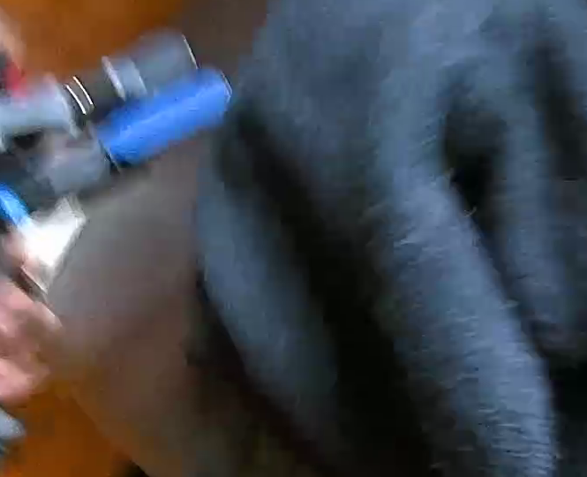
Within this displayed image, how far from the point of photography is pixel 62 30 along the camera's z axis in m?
1.121

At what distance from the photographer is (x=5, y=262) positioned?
202mm

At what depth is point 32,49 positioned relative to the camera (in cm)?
108.1

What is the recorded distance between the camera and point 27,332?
21.9 centimetres

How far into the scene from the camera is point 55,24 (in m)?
1.110

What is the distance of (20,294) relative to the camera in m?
0.211

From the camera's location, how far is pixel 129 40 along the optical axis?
48.14 inches

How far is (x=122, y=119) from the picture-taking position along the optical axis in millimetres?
243
